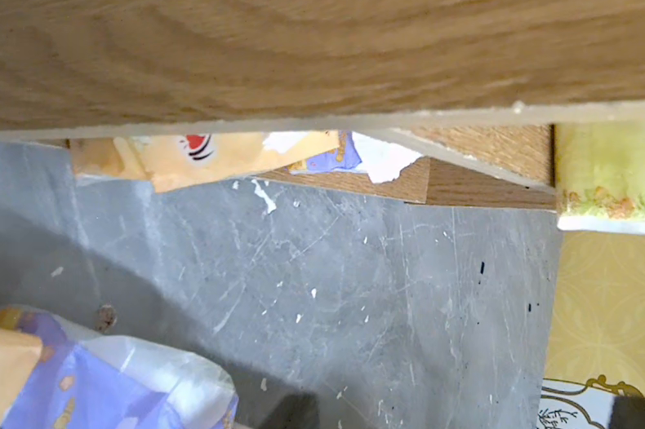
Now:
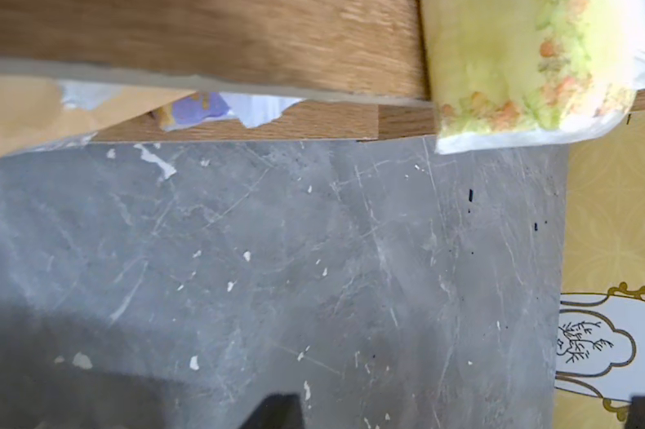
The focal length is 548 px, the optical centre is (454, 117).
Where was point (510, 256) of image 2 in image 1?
[507, 332]
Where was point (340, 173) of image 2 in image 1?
[389, 229]
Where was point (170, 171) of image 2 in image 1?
[271, 207]
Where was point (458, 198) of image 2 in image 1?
[472, 269]
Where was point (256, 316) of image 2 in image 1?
[312, 350]
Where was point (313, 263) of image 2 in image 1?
[359, 309]
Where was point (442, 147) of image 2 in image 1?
[563, 223]
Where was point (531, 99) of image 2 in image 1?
out of view
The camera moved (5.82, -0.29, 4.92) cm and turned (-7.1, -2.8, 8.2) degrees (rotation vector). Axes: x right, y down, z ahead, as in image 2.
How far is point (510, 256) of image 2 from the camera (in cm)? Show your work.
In image 1: (507, 332)
Lens distortion: small, but non-square pixels can throw off triangulation
Depth by eye: about 62.3 cm
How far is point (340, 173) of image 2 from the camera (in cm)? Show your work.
In image 1: (389, 229)
Lens distortion: small, but non-square pixels can throw off triangulation
Depth by eye: about 38.6 cm
